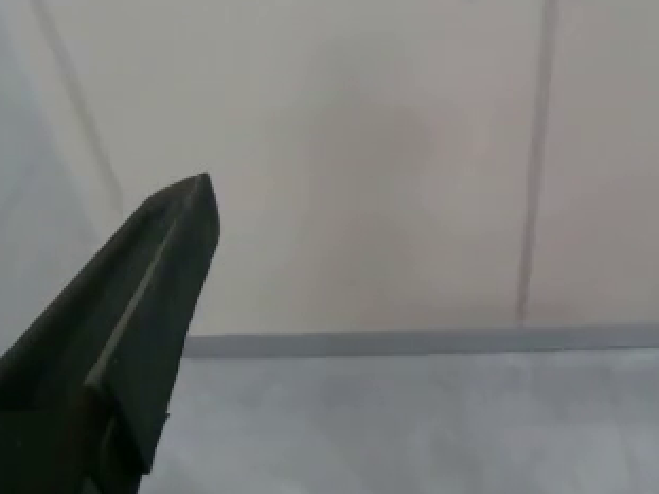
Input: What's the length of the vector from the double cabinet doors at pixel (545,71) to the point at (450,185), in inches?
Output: 5.4 in
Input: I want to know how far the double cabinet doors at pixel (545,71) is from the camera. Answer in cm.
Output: 53.2 cm
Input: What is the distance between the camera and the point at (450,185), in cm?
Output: 62.1 cm
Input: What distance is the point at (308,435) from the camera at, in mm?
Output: 858 mm
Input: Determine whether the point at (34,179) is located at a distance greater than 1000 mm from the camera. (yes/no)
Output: no
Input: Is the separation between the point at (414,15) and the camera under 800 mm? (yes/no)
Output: yes
